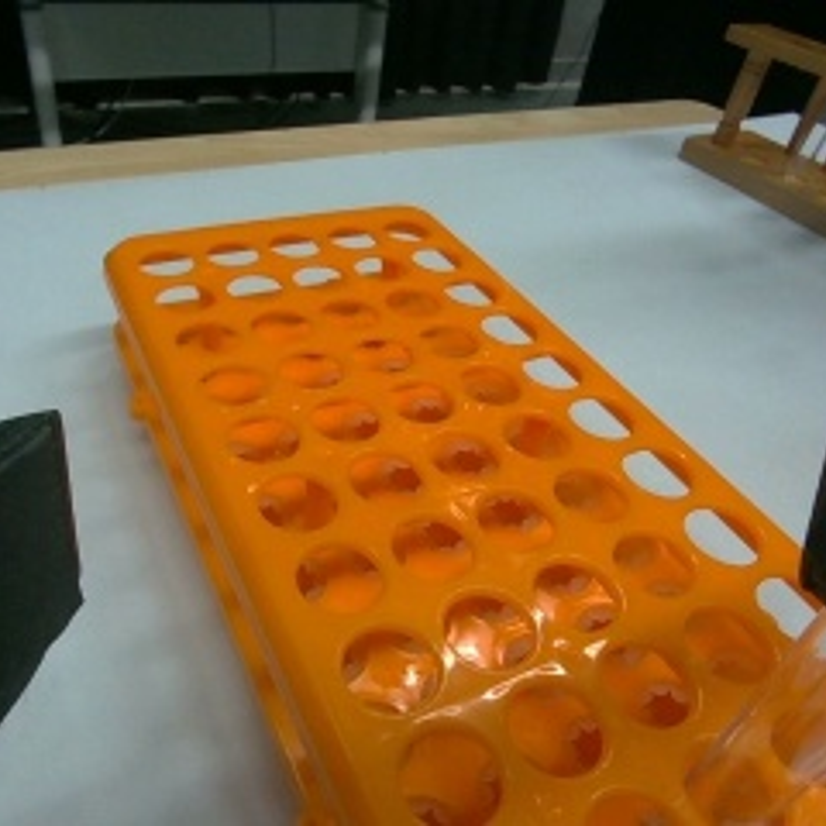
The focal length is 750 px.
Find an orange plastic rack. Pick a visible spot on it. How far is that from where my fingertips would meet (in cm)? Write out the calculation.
Where the fingertips would meet: pixel (432, 464), depth ~ 11.4 cm
Orange plastic rack: pixel (504, 576), depth ~ 16.1 cm
Forward = object depth - fingertip depth = 16.1 - 11.4 = 4.7 cm
Right of the fingertips ~ 2.0 cm
Down from the fingertips ~ 2.7 cm
Distance = sqrt(forward**2 + right**2 + down**2) = sqrt(4.7**2 + 2.0**2 + 2.7**2) = 5.8 cm
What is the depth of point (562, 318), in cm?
33.7
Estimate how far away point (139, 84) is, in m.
2.027
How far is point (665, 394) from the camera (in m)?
0.302
